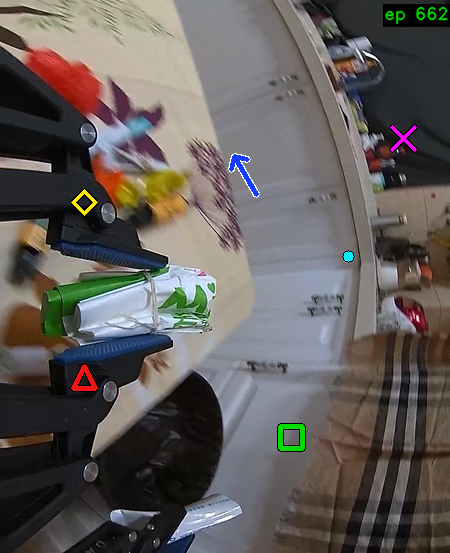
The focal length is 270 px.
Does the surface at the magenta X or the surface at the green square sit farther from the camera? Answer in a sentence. Measured from the camera, the farther of the surface at the magenta X and the surface at the green square is the surface at the magenta X.
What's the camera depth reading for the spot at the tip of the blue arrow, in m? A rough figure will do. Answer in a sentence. The range from the camera to the spot at the tip of the blue arrow is 1.12 m.
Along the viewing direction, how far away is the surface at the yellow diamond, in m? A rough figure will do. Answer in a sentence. In this image, the depth of the surface at the yellow diamond is roughly 0.07 m.
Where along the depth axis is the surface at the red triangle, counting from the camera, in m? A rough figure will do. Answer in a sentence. The surface at the red triangle has a depth from the camera of 0.07 m.
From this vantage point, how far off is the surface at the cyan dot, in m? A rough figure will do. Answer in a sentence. From the lens, the surface at the cyan dot is about 1.09 m away.
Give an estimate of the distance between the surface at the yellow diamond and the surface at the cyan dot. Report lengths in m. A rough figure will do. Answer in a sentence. Between the surface at the yellow diamond and the surface at the cyan dot, the distance is 1.17 m.
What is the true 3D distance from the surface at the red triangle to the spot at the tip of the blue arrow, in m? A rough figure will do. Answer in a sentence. The spot at the tip of the blue arrow lies at a distance from the surface at the red triangle of about 1.20 m.
